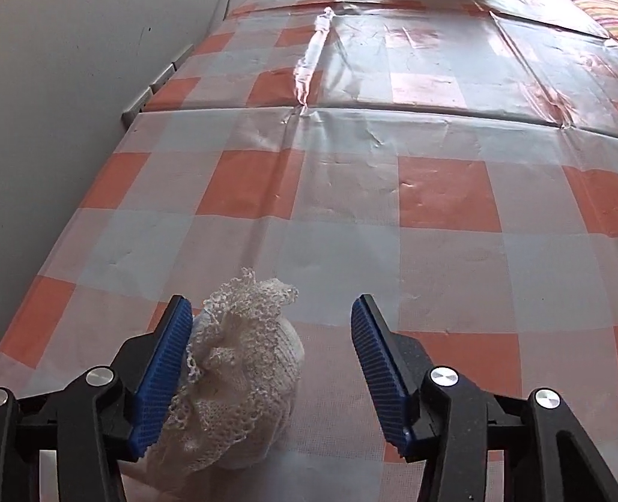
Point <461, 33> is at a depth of 12.7 inches.
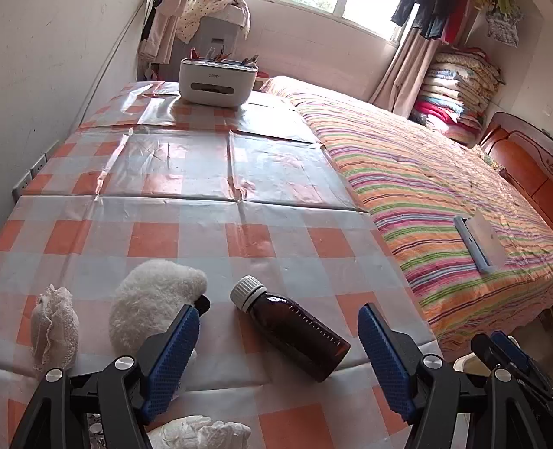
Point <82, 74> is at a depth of 24.2 inches.
